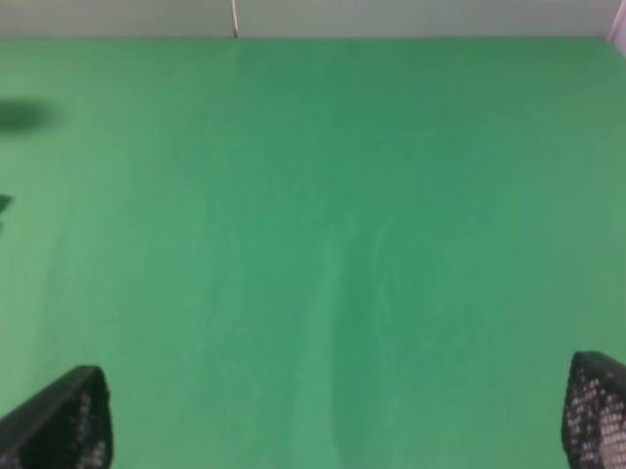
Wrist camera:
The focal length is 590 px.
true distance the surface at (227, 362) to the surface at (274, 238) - 11.2 cm
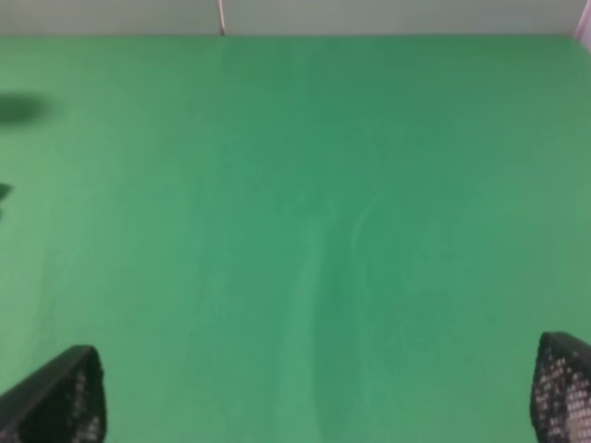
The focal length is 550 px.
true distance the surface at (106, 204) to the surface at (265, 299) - 16.7 cm
